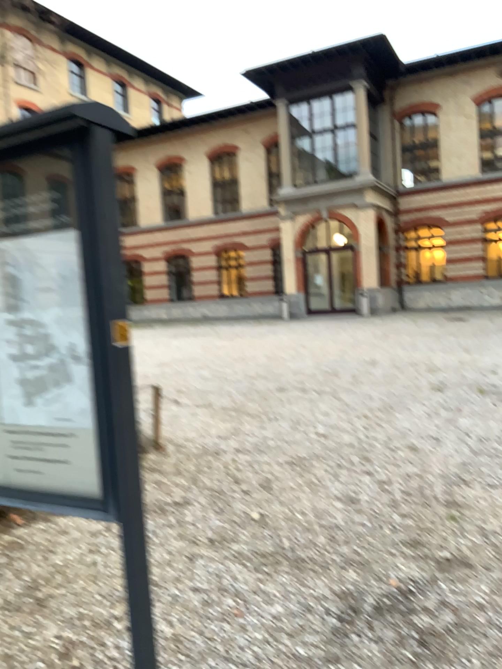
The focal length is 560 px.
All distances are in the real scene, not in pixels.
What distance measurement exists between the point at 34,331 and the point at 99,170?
0.54 m

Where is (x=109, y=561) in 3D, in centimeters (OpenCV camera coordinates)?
(-76, 128, 306)

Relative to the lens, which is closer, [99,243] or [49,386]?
[99,243]

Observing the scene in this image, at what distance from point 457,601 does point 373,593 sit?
376mm

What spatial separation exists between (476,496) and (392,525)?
75 centimetres

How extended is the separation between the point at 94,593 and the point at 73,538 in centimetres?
69

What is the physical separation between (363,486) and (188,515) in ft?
4.15

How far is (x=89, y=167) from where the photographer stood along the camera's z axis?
5.12ft

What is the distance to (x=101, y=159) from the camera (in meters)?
1.59

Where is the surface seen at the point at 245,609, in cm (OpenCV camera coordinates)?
(-2, 129, 257)

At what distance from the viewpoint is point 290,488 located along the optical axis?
13.1 ft

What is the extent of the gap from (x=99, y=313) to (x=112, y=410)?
28 cm

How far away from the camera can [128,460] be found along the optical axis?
1.60 m

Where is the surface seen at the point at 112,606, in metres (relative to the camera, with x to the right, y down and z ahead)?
(-0.64, 1.31, 2.62)

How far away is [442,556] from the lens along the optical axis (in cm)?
298

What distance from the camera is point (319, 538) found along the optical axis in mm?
3236

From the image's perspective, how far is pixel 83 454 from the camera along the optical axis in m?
1.69

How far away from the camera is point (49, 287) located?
1.68m

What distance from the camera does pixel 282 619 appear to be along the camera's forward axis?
2.48 meters
